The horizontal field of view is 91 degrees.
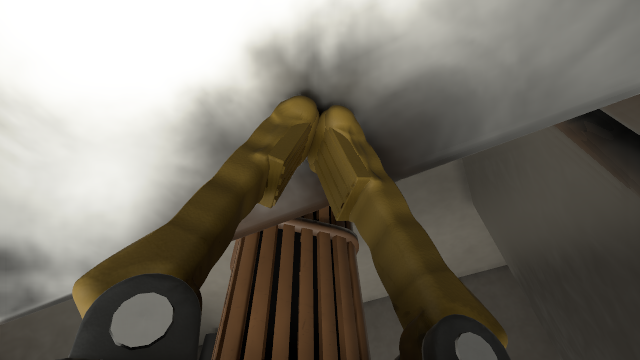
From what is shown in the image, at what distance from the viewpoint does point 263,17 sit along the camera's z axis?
0.11 m

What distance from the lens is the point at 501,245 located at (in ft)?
3.49

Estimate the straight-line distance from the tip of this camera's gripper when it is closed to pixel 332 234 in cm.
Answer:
53.3

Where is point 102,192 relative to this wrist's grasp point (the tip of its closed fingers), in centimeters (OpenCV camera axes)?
(-10.5, 2.8, 2.1)

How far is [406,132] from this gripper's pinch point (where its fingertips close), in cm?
4.1

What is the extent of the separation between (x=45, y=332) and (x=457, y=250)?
5.612 ft

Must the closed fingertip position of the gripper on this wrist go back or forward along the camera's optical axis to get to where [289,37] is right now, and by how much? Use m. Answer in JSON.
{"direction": "back", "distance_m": 0.023}

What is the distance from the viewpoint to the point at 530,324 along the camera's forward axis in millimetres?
1430

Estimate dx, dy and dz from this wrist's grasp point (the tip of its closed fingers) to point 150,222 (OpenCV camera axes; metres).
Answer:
(-0.089, 0.045, 0.036)

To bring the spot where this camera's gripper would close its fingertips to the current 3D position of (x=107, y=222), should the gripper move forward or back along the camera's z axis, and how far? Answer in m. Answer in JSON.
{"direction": "forward", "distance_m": 0.035}

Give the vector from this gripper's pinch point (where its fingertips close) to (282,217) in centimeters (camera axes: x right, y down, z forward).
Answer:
(-1.7, 4.2, 3.6)

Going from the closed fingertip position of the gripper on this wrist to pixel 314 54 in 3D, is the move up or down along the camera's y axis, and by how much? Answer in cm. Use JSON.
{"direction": "up", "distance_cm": 2.4}

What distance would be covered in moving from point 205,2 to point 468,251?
67.82 inches

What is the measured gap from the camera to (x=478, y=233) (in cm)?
149.0

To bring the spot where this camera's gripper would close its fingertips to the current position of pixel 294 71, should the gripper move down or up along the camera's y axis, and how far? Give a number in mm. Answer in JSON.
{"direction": "up", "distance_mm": 19}

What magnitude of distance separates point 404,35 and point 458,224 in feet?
4.89

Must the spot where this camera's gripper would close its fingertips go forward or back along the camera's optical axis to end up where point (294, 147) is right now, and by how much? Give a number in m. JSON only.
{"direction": "back", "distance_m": 0.031}

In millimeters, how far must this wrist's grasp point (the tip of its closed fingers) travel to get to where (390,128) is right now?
33

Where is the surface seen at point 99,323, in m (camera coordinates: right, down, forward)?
(-0.035, 0.023, 0.050)

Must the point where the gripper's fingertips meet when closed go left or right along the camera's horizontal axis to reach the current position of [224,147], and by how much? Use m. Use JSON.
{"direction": "left", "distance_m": 0.040}
